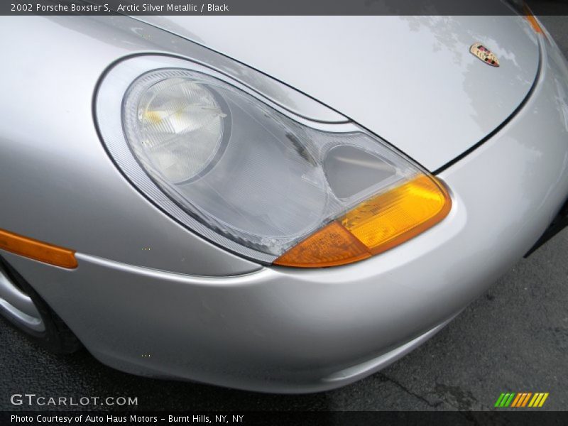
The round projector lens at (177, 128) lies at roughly 1.31 m from the camera.
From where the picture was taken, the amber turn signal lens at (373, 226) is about 1.32 m away.
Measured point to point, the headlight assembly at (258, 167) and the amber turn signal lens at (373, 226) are 0.20 m apart.
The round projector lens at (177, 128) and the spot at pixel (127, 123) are 0.08 m apart.
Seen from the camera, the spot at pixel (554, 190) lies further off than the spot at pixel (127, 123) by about 0.22 m.
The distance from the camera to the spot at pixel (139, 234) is 1.25 m.
